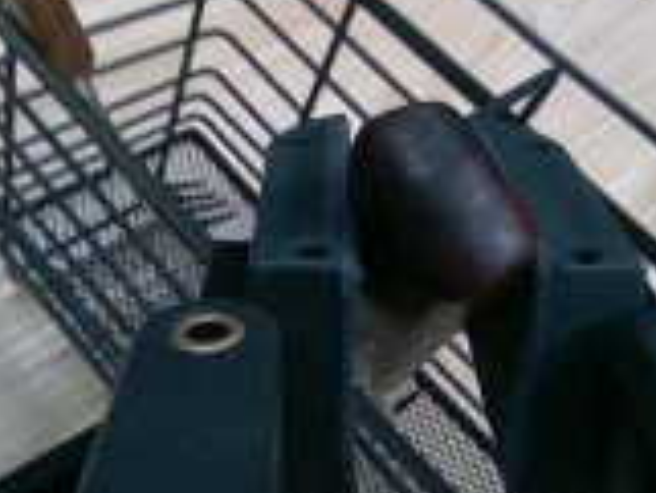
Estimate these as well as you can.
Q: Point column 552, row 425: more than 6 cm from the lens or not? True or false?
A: True
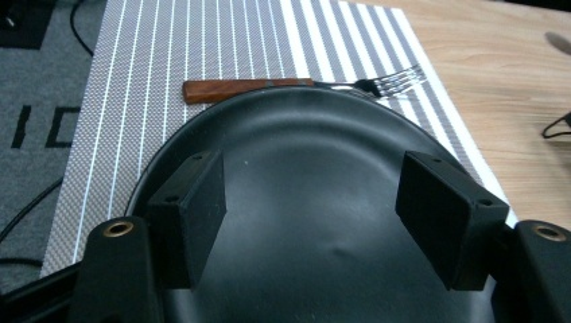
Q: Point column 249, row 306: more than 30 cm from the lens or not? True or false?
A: False
